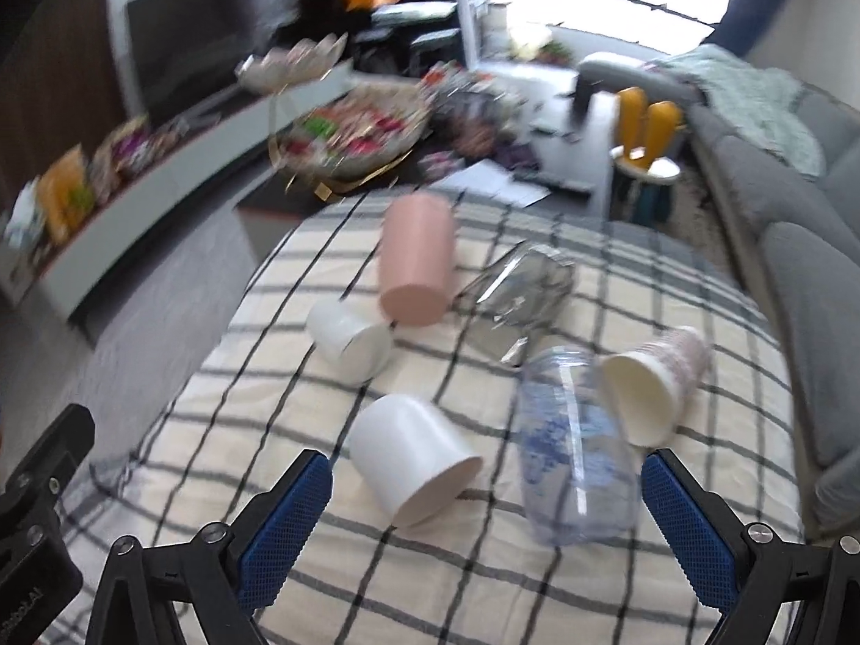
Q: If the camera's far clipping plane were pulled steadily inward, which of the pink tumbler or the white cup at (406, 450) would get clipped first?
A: The pink tumbler.
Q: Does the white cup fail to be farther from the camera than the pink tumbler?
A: Yes.
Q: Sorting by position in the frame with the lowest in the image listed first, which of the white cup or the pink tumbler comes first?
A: The white cup.
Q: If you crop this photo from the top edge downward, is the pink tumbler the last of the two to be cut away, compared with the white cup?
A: No.
